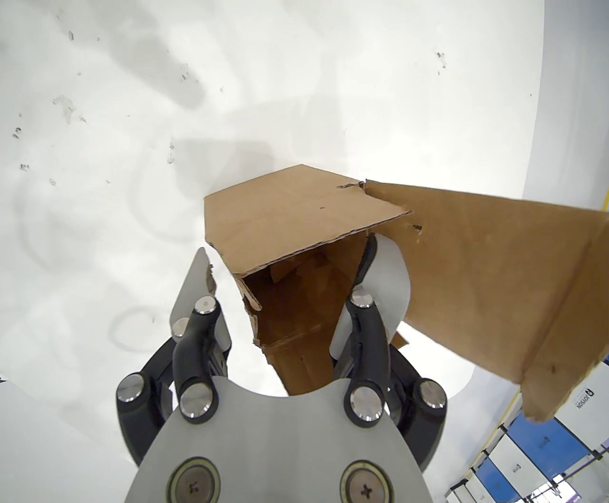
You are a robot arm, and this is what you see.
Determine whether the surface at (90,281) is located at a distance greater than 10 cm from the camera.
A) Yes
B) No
A)
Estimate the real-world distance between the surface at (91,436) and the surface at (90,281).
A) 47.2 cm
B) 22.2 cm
B)
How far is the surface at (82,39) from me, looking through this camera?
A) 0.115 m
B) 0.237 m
A)
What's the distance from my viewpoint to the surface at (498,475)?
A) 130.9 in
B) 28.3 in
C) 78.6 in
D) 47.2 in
A)
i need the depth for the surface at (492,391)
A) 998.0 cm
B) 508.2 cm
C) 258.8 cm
C)
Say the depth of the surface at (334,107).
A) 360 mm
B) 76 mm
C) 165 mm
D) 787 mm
C)
